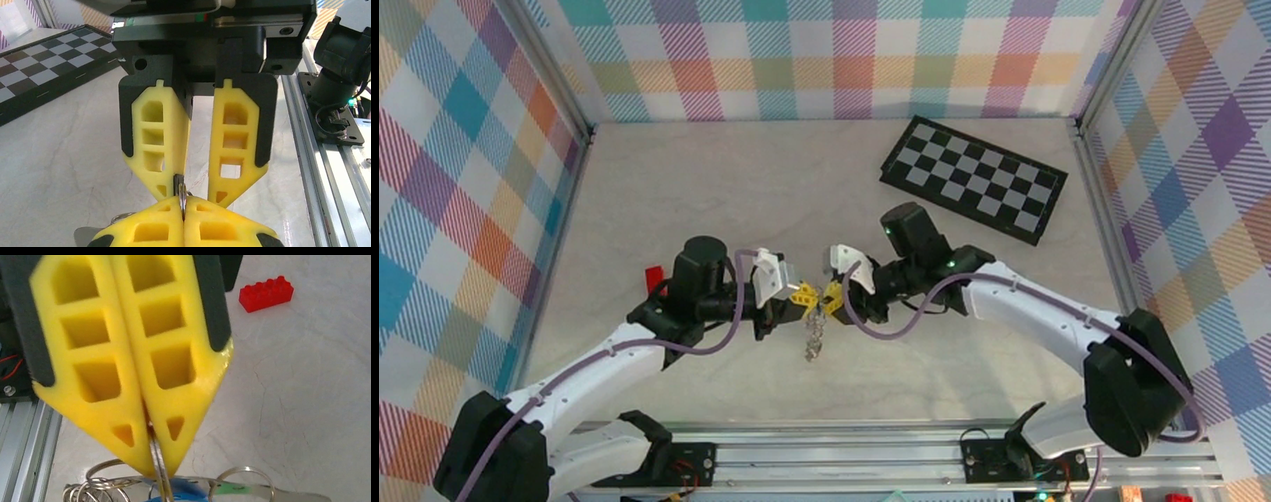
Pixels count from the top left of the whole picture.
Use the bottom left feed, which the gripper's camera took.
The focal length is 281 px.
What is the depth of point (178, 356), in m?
0.07
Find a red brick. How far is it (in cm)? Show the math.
Location: (266, 294)
Endpoints: (262, 282), (269, 306)
Size in the image = √((269 - 262)² + (306 - 282)²) = 25 px
Physical size ≈ 3.6 cm
Distance = focal length × physical size / size in the image = 281 × 3.6 / 25 = 40.5 cm
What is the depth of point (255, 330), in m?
0.36
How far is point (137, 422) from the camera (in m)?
0.07
